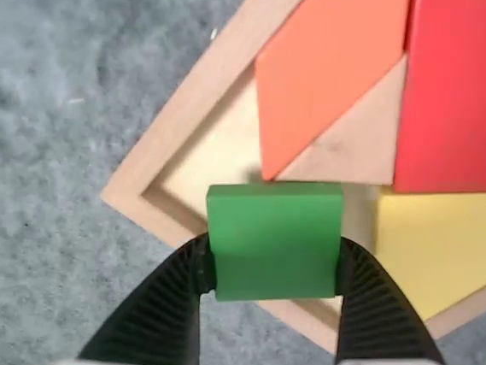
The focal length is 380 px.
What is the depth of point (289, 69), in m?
0.097
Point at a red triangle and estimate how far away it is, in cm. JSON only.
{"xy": [473, 83], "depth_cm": 9.6}
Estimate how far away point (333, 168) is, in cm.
11.0
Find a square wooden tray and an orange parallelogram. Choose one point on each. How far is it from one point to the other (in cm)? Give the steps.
Square wooden tray: at (191, 109), depth ≈ 10.5 cm
Orange parallelogram: at (328, 61), depth ≈ 9.5 cm
Gap across the image ≈ 3.7 cm
Depth gap = 10.5 − 9.5 = 1.0 cm
Straight-line distance = √(gap across the image² + depth gap²) = √(3.7² + 1.0²) = 3.8 cm
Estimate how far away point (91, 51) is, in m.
0.104
